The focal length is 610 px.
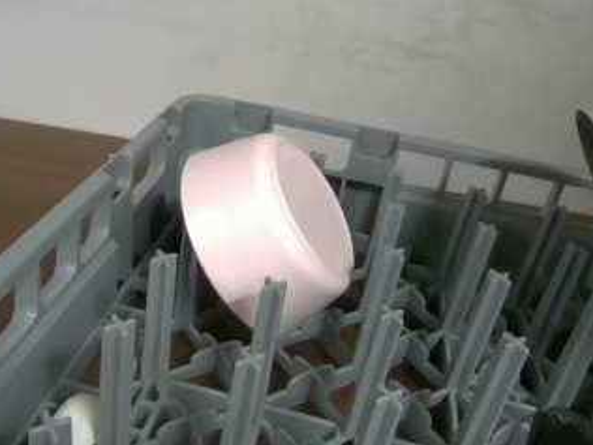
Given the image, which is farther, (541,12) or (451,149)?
(541,12)

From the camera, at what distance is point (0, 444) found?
24.5 centimetres

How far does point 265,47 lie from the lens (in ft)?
1.889

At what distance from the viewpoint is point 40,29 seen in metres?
0.571

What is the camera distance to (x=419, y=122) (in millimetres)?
608

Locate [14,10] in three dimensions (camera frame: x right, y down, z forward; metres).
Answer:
(-0.274, -0.205, 0.563)

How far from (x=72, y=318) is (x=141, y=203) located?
0.104 m

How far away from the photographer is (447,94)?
0.594 m

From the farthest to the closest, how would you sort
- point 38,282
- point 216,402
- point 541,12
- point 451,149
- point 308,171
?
point 541,12, point 451,149, point 308,171, point 216,402, point 38,282

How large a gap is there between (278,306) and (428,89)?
1.242ft

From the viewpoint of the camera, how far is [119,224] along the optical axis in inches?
13.91

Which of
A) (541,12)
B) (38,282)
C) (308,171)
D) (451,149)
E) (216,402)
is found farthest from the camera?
(541,12)

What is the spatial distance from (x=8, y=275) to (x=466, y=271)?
265 millimetres

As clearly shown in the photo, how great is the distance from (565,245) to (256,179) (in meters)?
0.232

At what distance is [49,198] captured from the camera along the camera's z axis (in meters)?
0.489

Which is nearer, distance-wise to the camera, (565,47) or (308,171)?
(308,171)

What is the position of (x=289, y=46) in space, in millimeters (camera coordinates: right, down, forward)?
(-7, -167, 575)

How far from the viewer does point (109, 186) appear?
0.330 meters

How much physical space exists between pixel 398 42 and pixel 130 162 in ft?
1.043

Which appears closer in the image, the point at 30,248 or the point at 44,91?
the point at 30,248

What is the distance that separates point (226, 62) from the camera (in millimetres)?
583

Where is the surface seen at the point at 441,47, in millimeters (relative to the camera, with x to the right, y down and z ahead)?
(133, -161, 573)

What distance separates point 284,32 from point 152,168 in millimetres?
229
